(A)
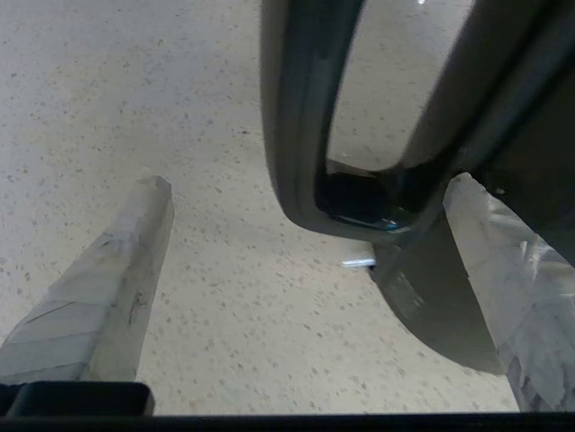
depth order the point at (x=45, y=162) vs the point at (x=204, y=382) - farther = point at (x=45, y=162)
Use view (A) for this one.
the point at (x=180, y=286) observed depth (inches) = 8.3
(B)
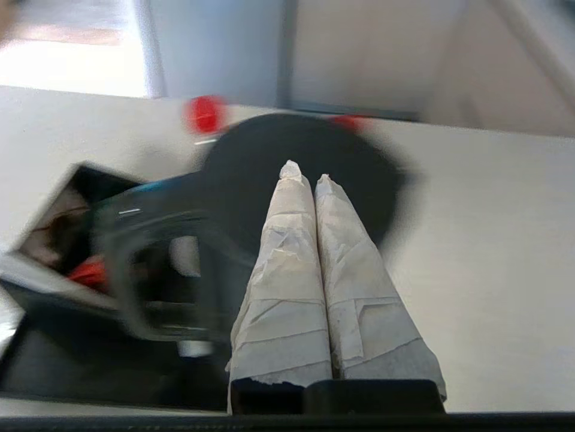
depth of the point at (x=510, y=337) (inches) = 17.0
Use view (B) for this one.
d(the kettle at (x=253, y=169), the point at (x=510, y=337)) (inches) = 15.1
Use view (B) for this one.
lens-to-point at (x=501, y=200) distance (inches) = 22.9
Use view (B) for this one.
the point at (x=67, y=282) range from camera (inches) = 14.3
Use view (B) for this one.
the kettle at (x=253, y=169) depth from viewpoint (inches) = 8.5
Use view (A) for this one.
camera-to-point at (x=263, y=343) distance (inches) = 7.8
